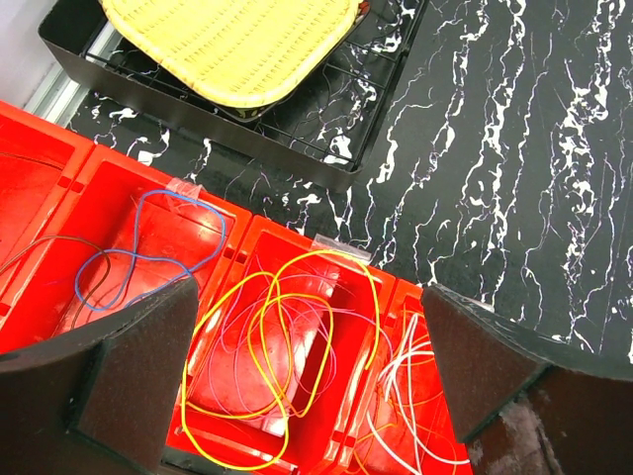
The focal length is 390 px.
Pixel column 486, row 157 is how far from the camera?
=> 0.433 meters
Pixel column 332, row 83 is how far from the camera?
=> 0.406 meters
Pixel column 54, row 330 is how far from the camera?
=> 0.306 meters
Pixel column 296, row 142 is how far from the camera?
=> 0.386 meters
